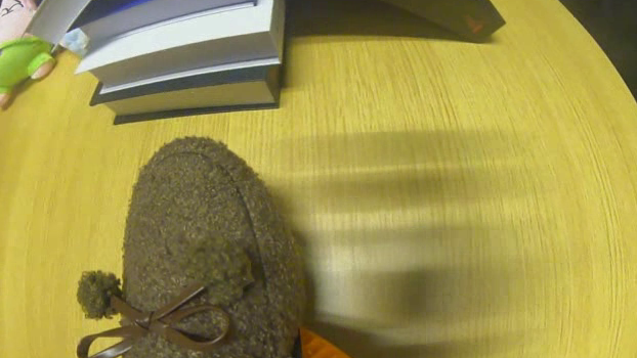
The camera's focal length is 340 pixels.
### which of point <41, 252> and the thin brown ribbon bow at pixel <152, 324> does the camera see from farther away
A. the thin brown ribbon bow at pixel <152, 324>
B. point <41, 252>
B

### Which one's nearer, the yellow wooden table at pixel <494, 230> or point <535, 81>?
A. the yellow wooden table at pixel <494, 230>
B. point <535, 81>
A

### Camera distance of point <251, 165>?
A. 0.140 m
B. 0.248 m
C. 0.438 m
B

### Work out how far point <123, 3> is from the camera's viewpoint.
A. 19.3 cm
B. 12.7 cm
A

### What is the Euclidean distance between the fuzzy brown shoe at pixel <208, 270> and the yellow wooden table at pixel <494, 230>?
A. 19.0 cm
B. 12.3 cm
A

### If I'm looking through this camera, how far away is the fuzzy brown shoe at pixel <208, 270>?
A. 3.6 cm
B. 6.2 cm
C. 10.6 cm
C

